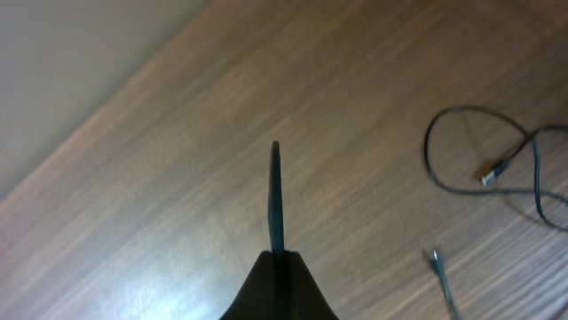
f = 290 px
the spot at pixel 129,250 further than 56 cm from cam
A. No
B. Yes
A. No
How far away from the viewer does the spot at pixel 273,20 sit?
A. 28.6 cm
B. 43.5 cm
B. 43.5 cm
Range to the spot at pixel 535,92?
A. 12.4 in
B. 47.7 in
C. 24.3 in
A. 12.4 in
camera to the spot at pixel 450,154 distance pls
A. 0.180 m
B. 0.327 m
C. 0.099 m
B. 0.327 m
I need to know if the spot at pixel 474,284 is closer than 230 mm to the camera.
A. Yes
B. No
B. No
